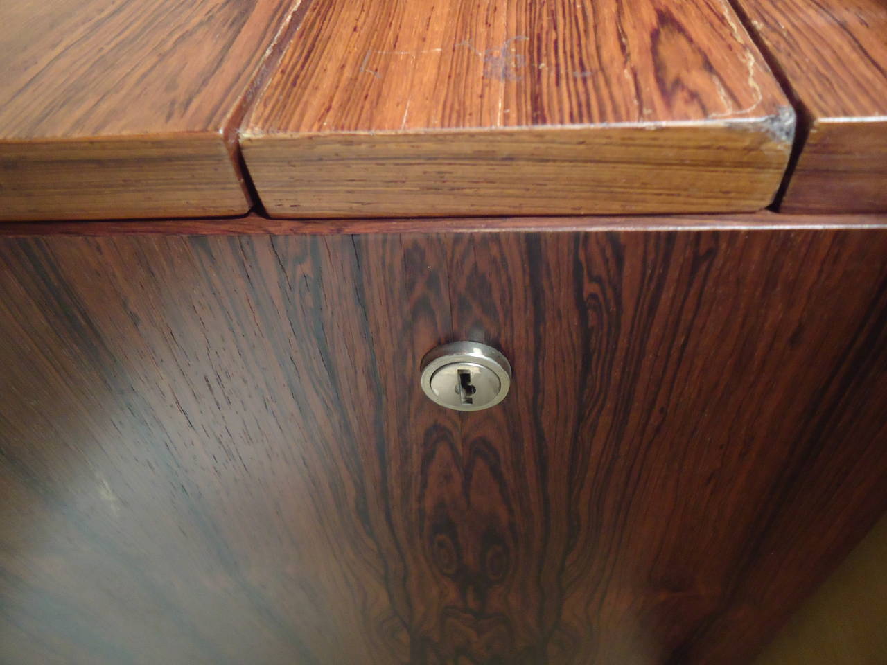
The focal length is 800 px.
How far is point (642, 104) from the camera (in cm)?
14.8
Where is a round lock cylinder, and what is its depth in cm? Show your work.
Position in the image: (466, 376)
Edge pixels: (422, 373), (510, 377)
Apparent span = √((510 − 422)² + (377 − 373)²) = 88 px
Actual span ≈ 2.0 cm
Depth = focal length × actual span / apparent span = 800 × 2.0 / 88 = 18.2 cm
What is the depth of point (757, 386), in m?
0.187
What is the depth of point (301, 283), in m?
0.172
